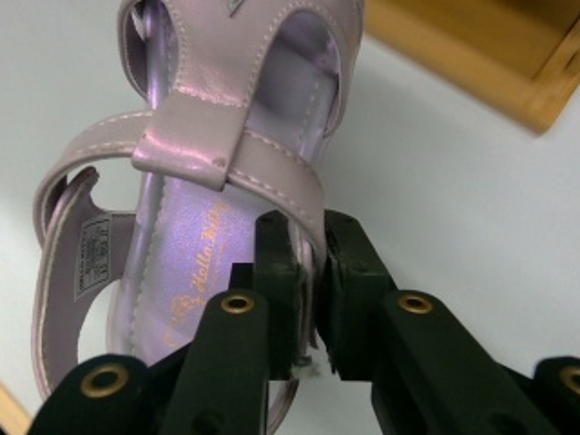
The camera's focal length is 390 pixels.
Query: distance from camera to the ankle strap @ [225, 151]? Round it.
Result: It's about 8 cm away.
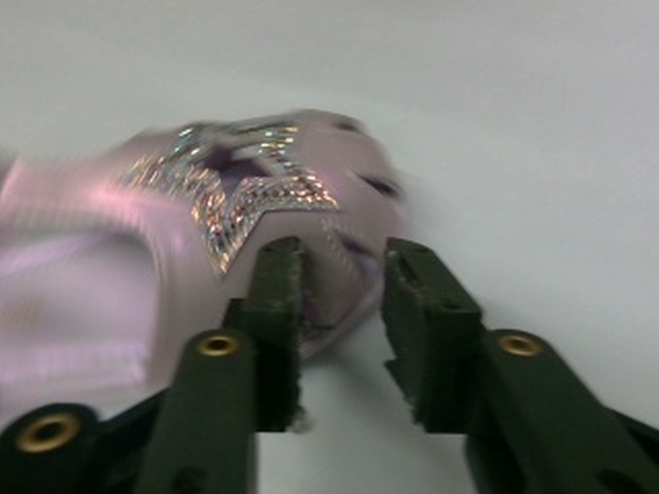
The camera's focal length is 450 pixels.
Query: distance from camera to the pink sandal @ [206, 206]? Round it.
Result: It's about 12 cm away.
